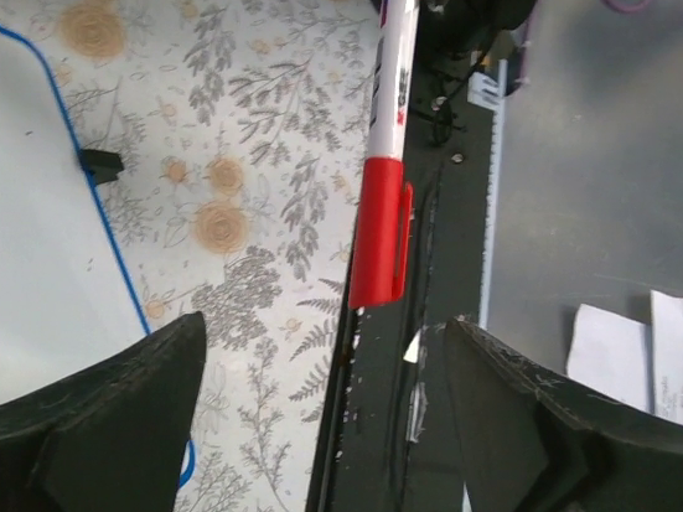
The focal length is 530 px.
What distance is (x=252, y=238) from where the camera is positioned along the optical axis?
1.355 ft

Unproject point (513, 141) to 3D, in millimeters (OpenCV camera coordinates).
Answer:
(176, -116, 550)

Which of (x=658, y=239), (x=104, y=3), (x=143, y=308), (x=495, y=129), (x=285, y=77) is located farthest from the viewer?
(x=658, y=239)

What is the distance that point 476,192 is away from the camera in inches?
20.22

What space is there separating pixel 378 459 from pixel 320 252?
0.564 feet

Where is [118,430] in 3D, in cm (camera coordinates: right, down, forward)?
(-3.8, 3.0, 8.9)

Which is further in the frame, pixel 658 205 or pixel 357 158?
pixel 658 205

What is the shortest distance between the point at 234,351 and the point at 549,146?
0.396 metres

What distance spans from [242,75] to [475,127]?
0.232 m

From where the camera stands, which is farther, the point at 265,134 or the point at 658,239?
the point at 658,239

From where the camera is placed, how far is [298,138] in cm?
44.7

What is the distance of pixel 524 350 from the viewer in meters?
0.503

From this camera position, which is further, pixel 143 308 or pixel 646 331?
pixel 646 331

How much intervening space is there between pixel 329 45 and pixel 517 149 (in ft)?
0.718

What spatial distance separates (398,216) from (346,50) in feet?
1.251

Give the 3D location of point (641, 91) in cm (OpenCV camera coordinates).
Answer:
(36.8, -20.2, 65.9)

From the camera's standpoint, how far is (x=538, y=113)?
0.573 metres

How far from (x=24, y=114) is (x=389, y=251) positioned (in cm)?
27.2

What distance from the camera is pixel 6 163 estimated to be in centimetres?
28.4

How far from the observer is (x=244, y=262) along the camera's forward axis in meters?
0.406

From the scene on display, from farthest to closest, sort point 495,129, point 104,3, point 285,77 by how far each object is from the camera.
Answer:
point 495,129 → point 285,77 → point 104,3

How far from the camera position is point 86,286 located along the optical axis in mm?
304

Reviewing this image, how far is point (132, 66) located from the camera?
15.69 inches
